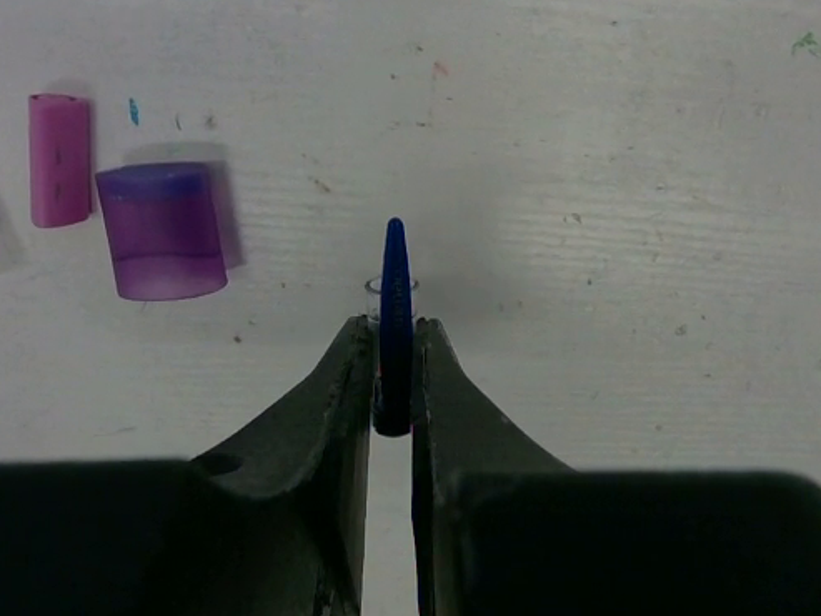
<question>Jaw opening for the purple cap near 159,213? Reply in plain English.</question>
<answer>That'd be about 25 mm.</answer>
<question>Between the blue pen near 395,300 and the purple cap near 159,213, how far is it? Reply in plain English.</question>
<answer>Looks like 60 mm.</answer>
<question>So how far away from us is the blue pen in this picture? Reply in plain English.</question>
<answer>It's about 137 mm away.</answer>
<question>depth of the purple cap near 159,213
Reply in plain English.</question>
<answer>I'd estimate 149 mm.</answer>
